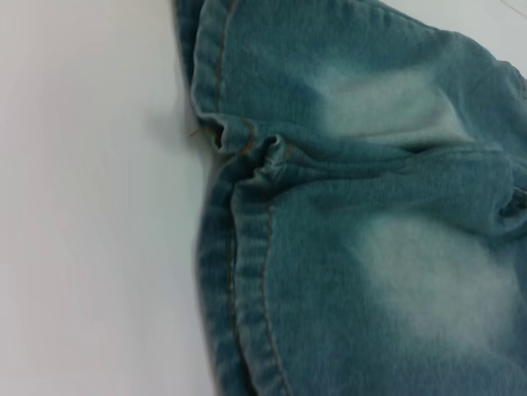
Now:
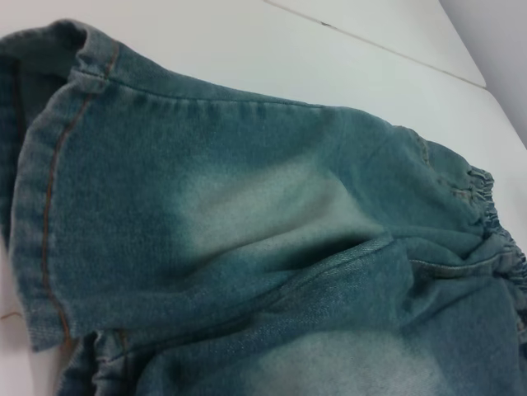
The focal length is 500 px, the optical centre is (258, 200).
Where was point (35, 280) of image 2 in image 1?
[211, 111]
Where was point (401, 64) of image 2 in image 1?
[504, 12]
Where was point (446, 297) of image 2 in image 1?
out of view
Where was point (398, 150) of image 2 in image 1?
[502, 83]
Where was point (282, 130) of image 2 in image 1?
[401, 41]
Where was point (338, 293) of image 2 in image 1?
[456, 176]
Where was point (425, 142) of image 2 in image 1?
[525, 80]
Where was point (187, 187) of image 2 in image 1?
[321, 72]
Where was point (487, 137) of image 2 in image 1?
out of view
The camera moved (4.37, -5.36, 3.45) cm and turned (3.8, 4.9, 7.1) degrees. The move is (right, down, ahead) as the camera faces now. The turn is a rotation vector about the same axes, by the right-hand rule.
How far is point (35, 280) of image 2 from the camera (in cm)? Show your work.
In image 1: (211, 111)
Lens distortion: small
With the camera's turn undone = (211, 111) rotated by (-3.8, -4.9, -7.1) degrees = (159, 153)
Disparity in y = 153 - 280 = -127 px
Pixels from centre = 153 - 200 = -47 px
Depth = (focal length * move down - pixels from centre * move ahead) / disparity = (500 * (-5.36) - (-47) * 3.45) / (-127) = (-2680 - (-162.15)) / (-127) = -2517.85 / (-127) = 19.8 cm
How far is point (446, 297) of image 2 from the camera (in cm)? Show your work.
In image 1: out of view, so can't triangulate
Depth ~ 39.5 cm
